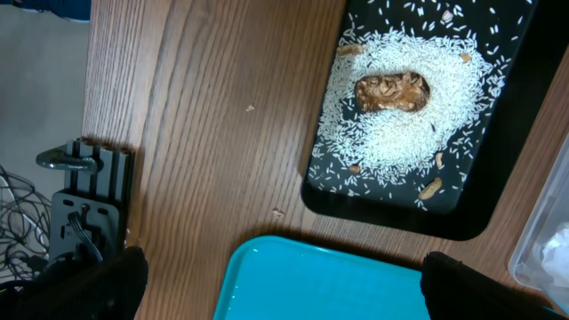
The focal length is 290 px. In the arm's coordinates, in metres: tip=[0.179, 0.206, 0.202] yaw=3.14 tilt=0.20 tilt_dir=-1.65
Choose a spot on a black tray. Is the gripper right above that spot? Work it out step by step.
Black tray: at (457, 220)
Where the gripper would land: (282, 141)
Offset right in the image ≈ 0.188 m
Offset up in the image ≈ -0.082 m
Image right, in the arm's axes = (cos(yaw), sin(yaw)) = (cos(3.14), sin(3.14)) = (-1.000, 0.002)
Image up, in the arm's axes = (-sin(yaw), cos(yaw)) = (-0.002, -1.000)
Move = offset right · image right + offset up · image up = 0.188 · (-1.000, 0.002) + (-0.082) · (-0.002, -1.000) = (-0.188, 0.082) m
New position = tip + move = (0.179, 0.206) + (-0.188, 0.082) = (-0.009, 0.288) m
Distance to move = √((-0.188)² + 0.082²) = 0.205 m
Lined up (within 0.02 m)? 0.205 ≥ 0.02, so no
